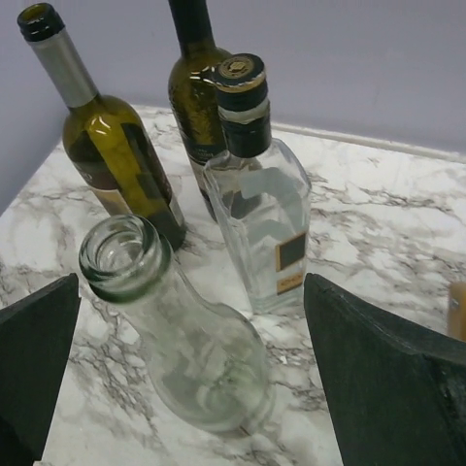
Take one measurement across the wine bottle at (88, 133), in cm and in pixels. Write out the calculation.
Real span ≈ 6.9 cm
Opposite edges: (64, 146), (134, 111)
Span in pixels = √((134 − 64)² + (146 − 111)²) = 78 px
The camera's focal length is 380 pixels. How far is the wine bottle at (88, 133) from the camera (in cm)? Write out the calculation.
Depth = focal length × real span ÷ span in pixels = 380 × 6.9 ÷ 78 = 33.6 cm
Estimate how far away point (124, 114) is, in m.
0.326
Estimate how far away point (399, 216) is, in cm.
44.2
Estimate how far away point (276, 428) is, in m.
0.355
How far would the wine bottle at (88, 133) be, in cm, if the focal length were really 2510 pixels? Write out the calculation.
Depth = focal length × real span ÷ span in pixels = 2510 × 6.9 ÷ 78 = 222.0 cm
